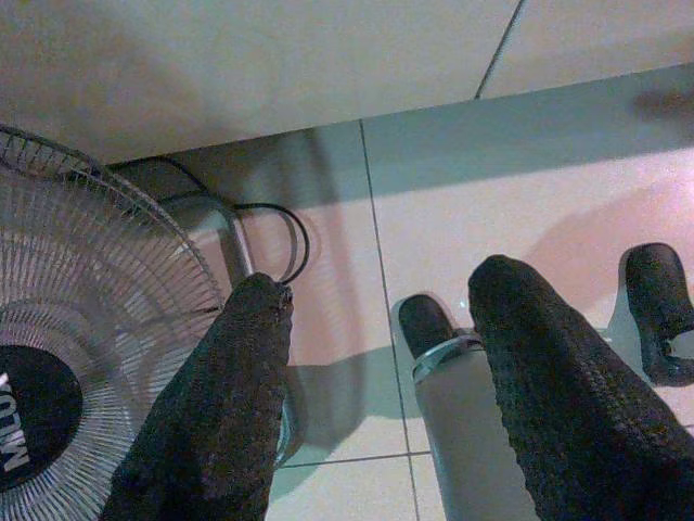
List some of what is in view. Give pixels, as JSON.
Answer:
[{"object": "wire fan", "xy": [98, 358]}]

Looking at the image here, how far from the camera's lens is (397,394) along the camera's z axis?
0.636m

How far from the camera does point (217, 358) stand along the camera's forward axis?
0.233ft

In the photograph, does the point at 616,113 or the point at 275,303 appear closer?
the point at 275,303

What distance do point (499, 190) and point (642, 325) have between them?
0.262 metres

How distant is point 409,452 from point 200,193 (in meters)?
0.478

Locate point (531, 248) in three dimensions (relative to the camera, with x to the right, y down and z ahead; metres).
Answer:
(0.254, -0.015, 0.618)

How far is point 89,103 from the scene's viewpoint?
1.248 feet

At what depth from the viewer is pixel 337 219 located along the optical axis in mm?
643

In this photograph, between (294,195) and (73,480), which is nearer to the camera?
(73,480)

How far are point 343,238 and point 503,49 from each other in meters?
0.326

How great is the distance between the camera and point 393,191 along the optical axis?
63.6 centimetres

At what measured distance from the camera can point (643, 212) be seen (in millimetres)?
604

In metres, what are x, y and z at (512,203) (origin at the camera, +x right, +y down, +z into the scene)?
(0.227, -0.077, 0.620)

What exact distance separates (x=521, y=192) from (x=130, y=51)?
50.4cm

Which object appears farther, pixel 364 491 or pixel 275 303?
pixel 364 491

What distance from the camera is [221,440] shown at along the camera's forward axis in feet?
0.205

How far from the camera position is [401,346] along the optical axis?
637mm
